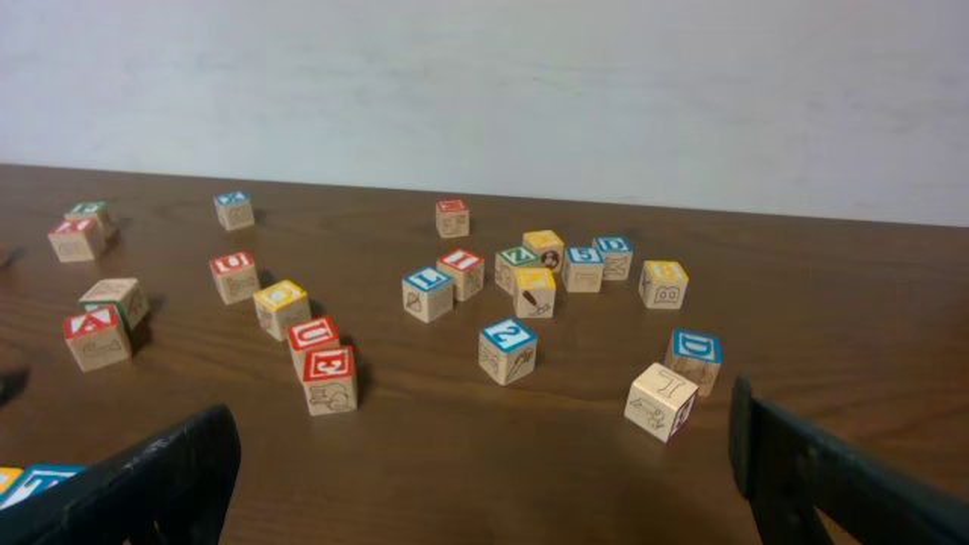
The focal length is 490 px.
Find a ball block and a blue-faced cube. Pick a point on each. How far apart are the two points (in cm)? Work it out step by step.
Ball block: at (663, 279), depth: about 40.7 cm
Blue-faced cube: at (429, 285), depth: about 38.8 cm
Difference in the image plane: about 19.3 cm
Depth difference = 40.7 - 38.8 = 1.9 cm
Distance = sqrt(difference in the image plane^2 + depth difference^2) = sqrt(19.3^2 + 1.9^2) = 19.4 cm
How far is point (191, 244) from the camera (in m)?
0.49
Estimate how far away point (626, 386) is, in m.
0.34
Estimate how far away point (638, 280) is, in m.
0.46
